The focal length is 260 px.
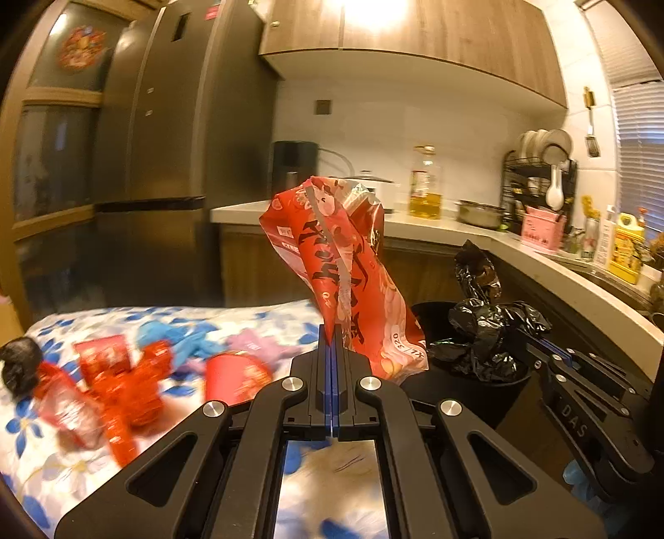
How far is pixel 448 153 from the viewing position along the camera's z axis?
118.0 cm

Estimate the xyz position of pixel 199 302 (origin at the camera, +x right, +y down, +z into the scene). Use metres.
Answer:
(-0.478, 0.114, 0.850)

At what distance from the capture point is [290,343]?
1.397 ft

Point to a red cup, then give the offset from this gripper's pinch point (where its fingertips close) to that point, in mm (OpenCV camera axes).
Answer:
(233, 377), offset (-99, 74, 103)

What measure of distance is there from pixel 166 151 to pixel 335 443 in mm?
949

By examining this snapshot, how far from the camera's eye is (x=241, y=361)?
25.9 centimetres

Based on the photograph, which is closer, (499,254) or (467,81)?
(499,254)

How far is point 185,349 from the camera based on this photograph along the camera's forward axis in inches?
11.76

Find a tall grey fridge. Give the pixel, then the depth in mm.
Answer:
(166, 166), 705 mm

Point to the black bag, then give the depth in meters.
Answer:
[486,328], 0.162 meters

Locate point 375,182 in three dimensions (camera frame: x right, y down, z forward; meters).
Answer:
(0.185, -0.365, 0.999)

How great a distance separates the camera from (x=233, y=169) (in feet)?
3.155

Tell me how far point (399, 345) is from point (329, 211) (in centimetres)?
8.4

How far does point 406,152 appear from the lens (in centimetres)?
121.7

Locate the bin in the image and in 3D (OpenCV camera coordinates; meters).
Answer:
(436,315), at (0.189, 0.079, 0.425)

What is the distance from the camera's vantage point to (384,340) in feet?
0.427

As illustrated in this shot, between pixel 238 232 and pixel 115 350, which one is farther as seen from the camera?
pixel 238 232

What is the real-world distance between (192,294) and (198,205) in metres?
0.326

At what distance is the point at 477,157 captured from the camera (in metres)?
1.152

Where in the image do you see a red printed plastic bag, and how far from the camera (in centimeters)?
(349,265), 13.1 centimeters

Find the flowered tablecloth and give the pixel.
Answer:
(83, 324)

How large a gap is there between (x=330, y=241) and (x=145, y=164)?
0.975m

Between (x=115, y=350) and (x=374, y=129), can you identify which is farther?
(x=374, y=129)
